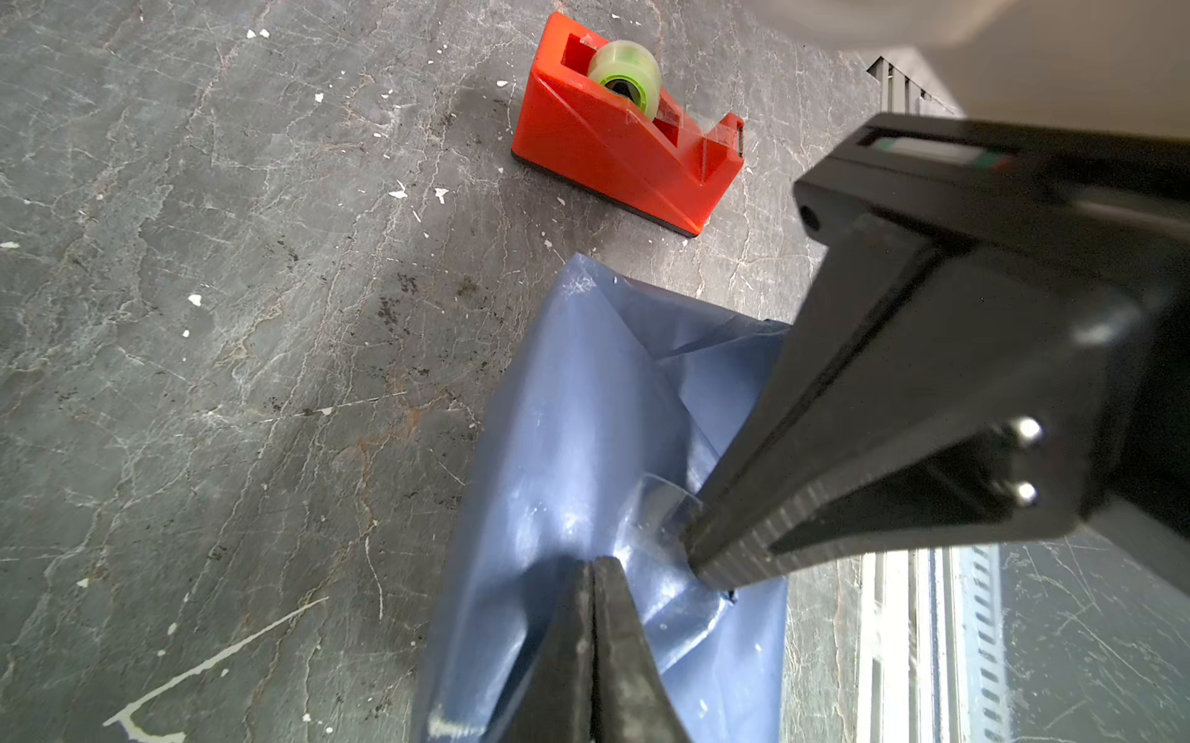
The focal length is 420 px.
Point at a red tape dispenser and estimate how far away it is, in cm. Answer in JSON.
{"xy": [605, 130], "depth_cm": 26.1}
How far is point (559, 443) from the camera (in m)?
0.098
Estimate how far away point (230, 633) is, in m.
0.162
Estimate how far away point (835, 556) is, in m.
0.086
